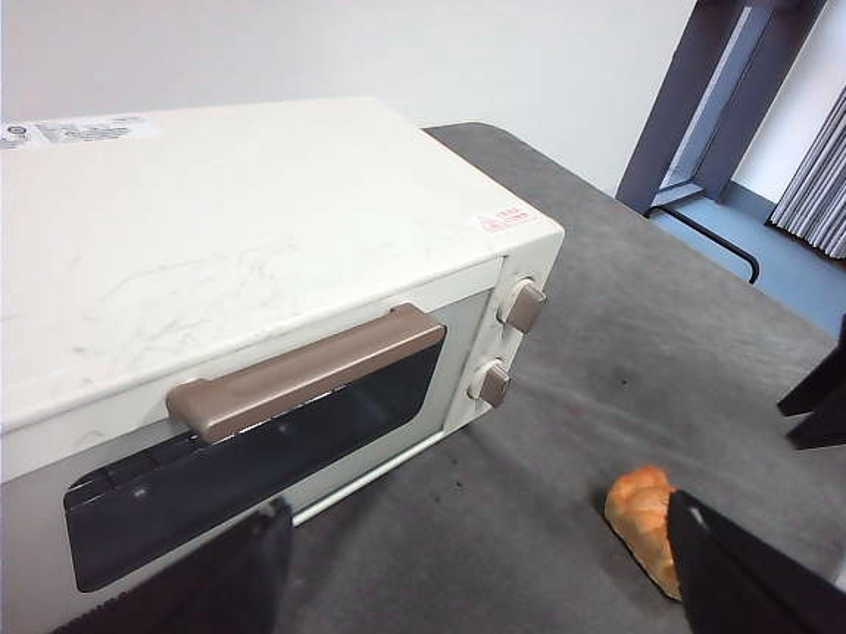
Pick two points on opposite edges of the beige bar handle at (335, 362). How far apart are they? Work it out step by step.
Real span ≈ 13.3 cm
Endpoints: (180, 419), (441, 325)
Apparent span = √((441 - 180)² + (419 - 325)²) = 277 px
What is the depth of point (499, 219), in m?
0.431
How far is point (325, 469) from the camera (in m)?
0.422
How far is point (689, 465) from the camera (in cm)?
62.7
